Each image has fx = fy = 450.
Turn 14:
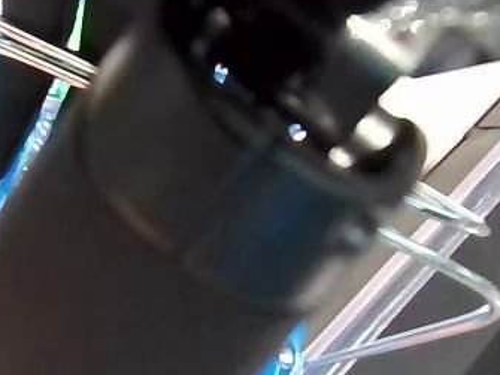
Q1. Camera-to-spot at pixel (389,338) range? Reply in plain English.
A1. The spot at pixel (389,338) is at a depth of 513mm.

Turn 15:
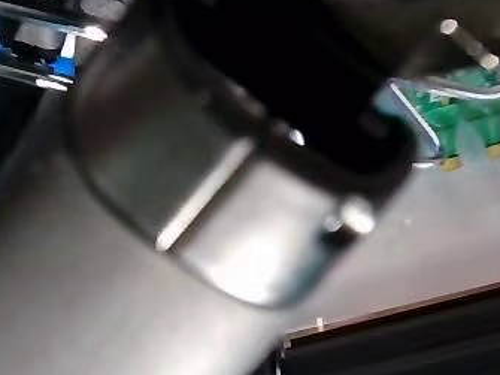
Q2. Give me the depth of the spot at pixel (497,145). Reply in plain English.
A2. In this image, the depth of the spot at pixel (497,145) is roughly 600mm.

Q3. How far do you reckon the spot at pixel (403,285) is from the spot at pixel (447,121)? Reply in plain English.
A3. The distance from the spot at pixel (403,285) to the spot at pixel (447,121) is 230mm.

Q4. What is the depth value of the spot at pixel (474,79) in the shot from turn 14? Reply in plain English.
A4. The camera depth at the spot at pixel (474,79) in the shot from turn 14 is 710mm.

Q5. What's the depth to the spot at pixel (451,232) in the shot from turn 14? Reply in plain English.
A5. The distance from the camera to the spot at pixel (451,232) in the shot from turn 14 is 560mm.

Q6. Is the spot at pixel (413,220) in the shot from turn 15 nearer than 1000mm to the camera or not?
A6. yep

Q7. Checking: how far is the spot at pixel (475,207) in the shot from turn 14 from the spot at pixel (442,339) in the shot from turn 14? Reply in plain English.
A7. A string stretched from the spot at pixel (475,207) in the shot from turn 14 to the spot at pixel (442,339) in the shot from turn 14 would measure 164mm.

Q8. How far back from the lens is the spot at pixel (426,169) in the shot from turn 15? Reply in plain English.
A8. Along the camera's viewing axis, the spot at pixel (426,169) in the shot from turn 15 is 651mm out.

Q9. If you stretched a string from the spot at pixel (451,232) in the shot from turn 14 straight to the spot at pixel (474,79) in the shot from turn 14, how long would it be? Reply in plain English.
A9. A straight line from the spot at pixel (451,232) in the shot from turn 14 to the spot at pixel (474,79) in the shot from turn 14 would be 283mm long.

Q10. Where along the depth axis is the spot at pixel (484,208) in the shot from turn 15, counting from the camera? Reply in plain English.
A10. Along the camera's viewing axis, the spot at pixel (484,208) in the shot from turn 15 is 640mm out.

